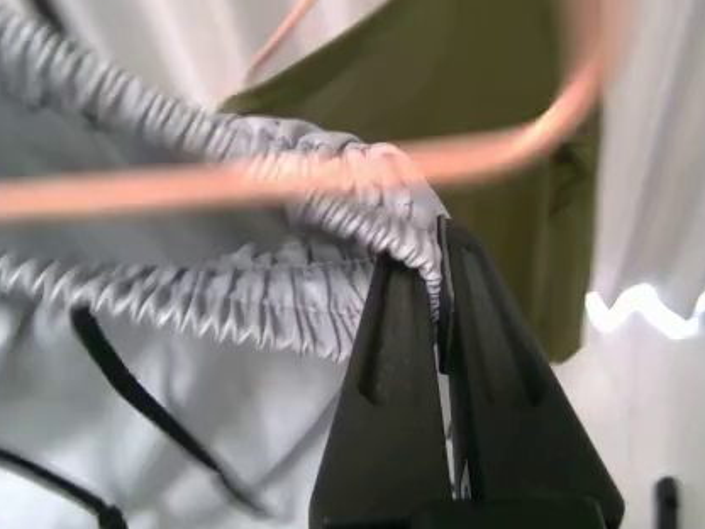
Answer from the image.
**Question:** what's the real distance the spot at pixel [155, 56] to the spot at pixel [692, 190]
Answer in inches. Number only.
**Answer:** 49.0

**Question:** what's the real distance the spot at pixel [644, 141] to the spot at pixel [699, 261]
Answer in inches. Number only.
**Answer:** 13.6

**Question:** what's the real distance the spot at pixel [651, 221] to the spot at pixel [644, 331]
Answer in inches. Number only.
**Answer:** 11.7

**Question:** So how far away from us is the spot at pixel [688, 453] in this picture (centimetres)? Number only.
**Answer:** 107.7

